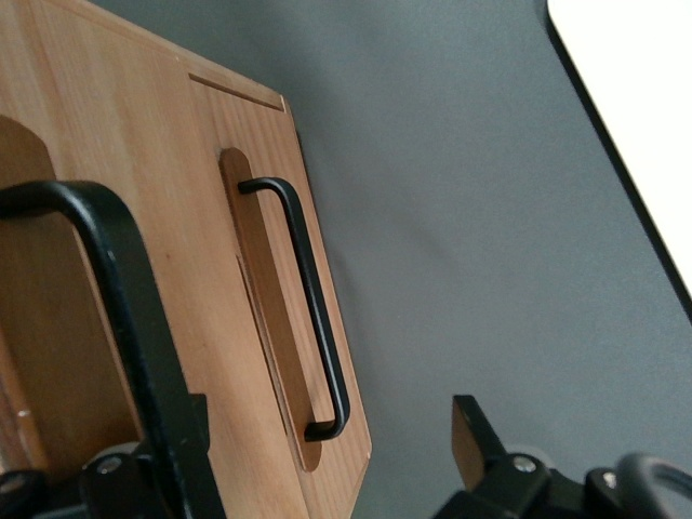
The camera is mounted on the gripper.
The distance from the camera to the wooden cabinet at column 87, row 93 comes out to 15 cm.
